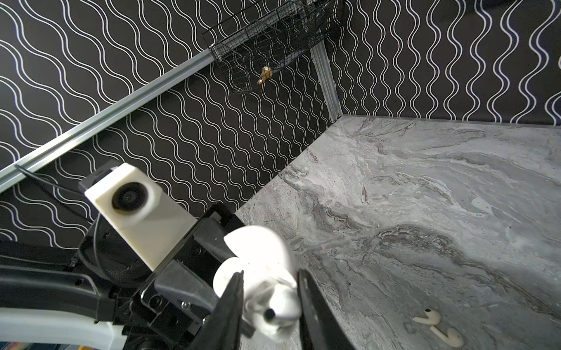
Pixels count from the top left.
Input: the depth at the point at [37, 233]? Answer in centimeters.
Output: It's 43.8 cm away.
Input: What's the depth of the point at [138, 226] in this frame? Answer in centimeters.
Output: Roughly 14.8 cm from the viewpoint.
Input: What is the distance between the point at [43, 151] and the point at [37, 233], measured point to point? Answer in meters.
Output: roughly 0.184 m
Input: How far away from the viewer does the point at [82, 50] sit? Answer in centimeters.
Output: Roughly 40.8 cm from the viewpoint.
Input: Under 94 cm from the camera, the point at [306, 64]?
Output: yes
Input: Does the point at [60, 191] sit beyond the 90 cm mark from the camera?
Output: no
